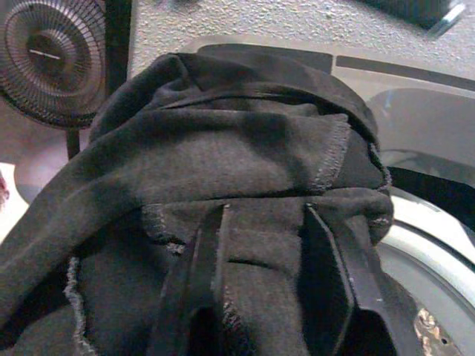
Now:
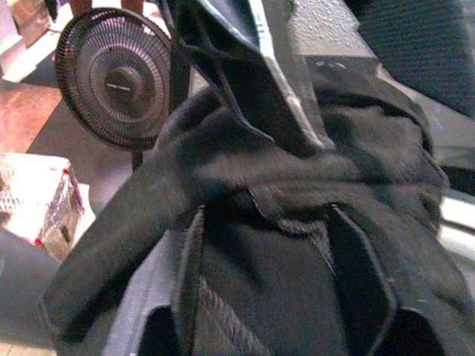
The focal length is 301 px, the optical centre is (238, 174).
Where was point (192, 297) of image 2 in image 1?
on the gripper
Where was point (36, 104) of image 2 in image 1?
out of view
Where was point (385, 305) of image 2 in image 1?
on the gripper
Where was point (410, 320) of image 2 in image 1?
on the gripper
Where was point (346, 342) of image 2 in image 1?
on the gripper
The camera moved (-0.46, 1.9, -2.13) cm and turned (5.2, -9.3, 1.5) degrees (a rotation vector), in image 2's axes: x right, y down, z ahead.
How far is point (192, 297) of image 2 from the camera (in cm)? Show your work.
Same point in image 1: it moves with the camera, so can't triangulate
Depth by eye ≈ 8.1 cm
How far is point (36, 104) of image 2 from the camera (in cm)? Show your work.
Same point in image 1: out of view, so can't triangulate
Depth by eye ≈ 102.0 cm
